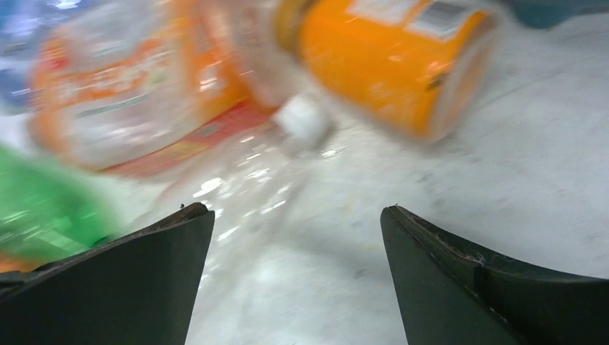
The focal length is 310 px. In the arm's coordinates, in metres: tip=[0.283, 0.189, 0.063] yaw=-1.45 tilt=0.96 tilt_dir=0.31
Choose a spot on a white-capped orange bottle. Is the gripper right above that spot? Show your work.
White-capped orange bottle: at (394, 53)
Where the gripper would land: (322, 205)
Error right in the picture: about 0.047 m
Error up in the picture: about 0.070 m
Picture right, in the arm's axes = (cos(yaw), sin(yaw)) = (cos(-1.45), sin(-1.45)) = (0.121, -0.993)
Picture up, in the arm's axes = (-sin(yaw), cos(yaw)) = (0.993, 0.121)
Move = error right * picture right + error up * picture up = 0.047 * (0.121, -0.993) + 0.070 * (0.993, 0.121) = (0.075, -0.038) m
Goal = tip + move = (0.283, 0.189) + (0.075, -0.038) = (0.358, 0.151) m
Length of the move = sqrt(0.075^2 + (-0.038)^2) = 0.084 m
Lined up (within 0.02 m)? 0.084 >= 0.02, so no
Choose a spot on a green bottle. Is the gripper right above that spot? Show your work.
Green bottle: at (56, 219)
Where the gripper would land: (322, 205)
Error right in the picture: about -0.185 m
Error up in the picture: about -0.011 m
Picture right, in the arm's axes = (cos(yaw), sin(yaw)) = (cos(-1.45), sin(-1.45)) = (0.121, -0.993)
Picture up, in the arm's axes = (-sin(yaw), cos(yaw)) = (0.993, 0.121)
Move = error right * picture right + error up * picture up = -0.185 * (0.121, -0.993) + (-0.011) * (0.993, 0.121) = (-0.033, 0.182) m
Goal = tip + move = (0.283, 0.189) + (-0.033, 0.182) = (0.250, 0.371) m
Length of the move = sqrt((-0.033)^2 + 0.182^2) = 0.185 m
Lined up (within 0.02 m)? 0.185 >= 0.02, so no
